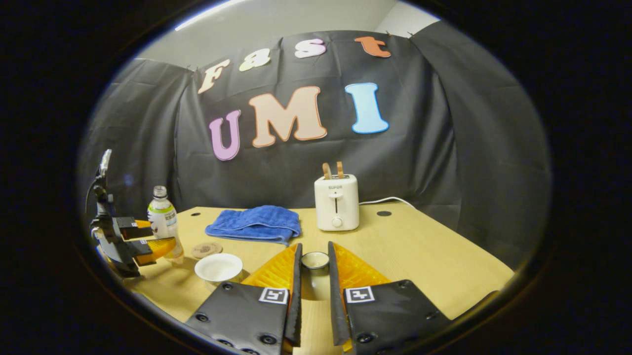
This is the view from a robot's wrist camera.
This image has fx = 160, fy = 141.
Does pixel (287, 121) appear closer to the camera than pixel (267, 231) in this picture? Answer yes or no. Answer: no
Let me know the depth of pixel (298, 207). Answer: approx. 83.6 centimetres
Say how far pixel (214, 265) is from pixel (258, 77). Answer: approx. 105.6 centimetres
From the camera's point of view, which is nearer: pixel (262, 110) or pixel (214, 265)? Answer: pixel (214, 265)
Find the distance between pixel (208, 142) and pixel (267, 231). Answer: approx. 81.9 centimetres
